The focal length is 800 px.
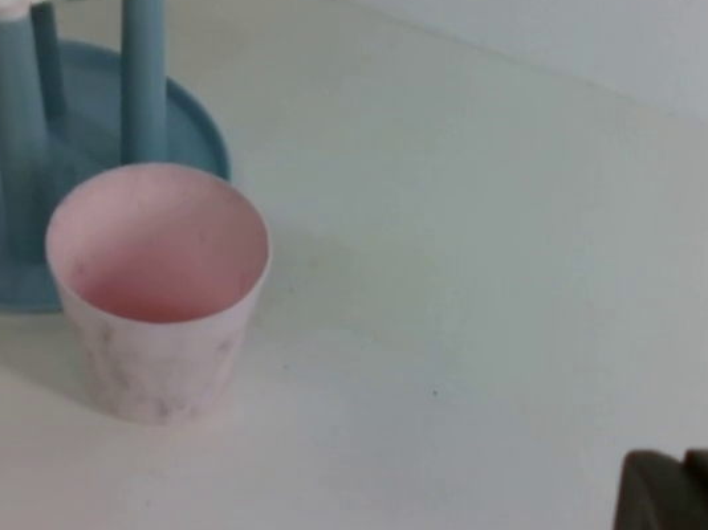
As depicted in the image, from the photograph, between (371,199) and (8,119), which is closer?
(8,119)

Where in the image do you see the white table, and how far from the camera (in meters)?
(493, 224), 0.466 meters

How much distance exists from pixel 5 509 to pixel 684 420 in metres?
0.312

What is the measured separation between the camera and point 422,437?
36.1 cm

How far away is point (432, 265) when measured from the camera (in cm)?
43.3

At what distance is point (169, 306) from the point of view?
1.157 ft

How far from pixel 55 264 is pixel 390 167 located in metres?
0.244

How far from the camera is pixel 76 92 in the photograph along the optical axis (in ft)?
1.502

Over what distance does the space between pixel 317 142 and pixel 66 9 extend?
0.179 m

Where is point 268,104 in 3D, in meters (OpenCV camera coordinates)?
(-0.052, -0.098, 0.493)

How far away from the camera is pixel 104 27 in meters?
0.504

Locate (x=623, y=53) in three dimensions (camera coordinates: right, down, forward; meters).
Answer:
(0.188, -0.147, 0.570)

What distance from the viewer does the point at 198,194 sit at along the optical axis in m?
0.318

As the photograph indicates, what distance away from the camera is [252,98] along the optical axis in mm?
492

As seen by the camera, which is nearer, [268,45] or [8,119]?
[8,119]

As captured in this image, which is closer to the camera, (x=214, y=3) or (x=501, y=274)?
(x=501, y=274)

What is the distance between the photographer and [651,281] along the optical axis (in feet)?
1.519

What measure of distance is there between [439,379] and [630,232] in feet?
0.586
